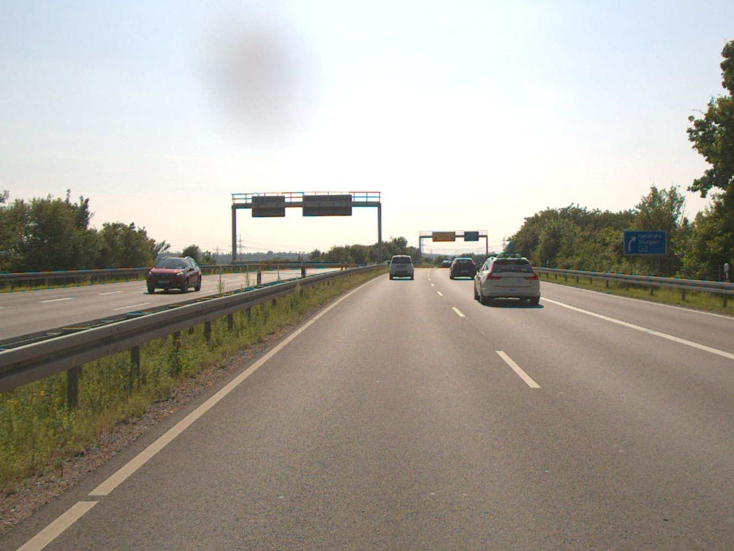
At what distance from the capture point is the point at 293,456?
675 centimetres

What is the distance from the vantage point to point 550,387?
33.8 feet

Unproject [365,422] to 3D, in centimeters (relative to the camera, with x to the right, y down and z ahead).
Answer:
(-1, 128, 813)

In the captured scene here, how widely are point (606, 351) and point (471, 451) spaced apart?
7.73m

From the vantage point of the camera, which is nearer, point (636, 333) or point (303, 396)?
point (303, 396)

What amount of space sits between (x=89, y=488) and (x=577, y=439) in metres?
3.86

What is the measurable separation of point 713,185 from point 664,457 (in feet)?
86.6

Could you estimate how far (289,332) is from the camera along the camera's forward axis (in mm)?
17498

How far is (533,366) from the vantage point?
40.0ft

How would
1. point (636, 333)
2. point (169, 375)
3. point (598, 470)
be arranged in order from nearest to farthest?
point (598, 470) → point (169, 375) → point (636, 333)

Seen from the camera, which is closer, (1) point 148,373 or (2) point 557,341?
(1) point 148,373

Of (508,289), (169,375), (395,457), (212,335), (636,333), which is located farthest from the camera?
(508,289)

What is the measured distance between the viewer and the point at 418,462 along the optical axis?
6545 mm

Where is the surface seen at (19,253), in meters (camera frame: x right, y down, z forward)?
(-20.01, -1.25, 52.10)

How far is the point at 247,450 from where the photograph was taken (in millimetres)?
6992

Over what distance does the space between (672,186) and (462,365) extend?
35.5 meters

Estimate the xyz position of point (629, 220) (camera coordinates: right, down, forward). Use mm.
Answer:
(14268, -2857, 47309)

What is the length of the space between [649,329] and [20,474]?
567 inches

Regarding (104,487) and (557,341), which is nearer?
(104,487)

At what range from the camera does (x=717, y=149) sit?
27.6 metres

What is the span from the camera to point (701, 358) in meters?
13.2

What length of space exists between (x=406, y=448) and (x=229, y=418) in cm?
204

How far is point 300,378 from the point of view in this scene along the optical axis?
10.9 m
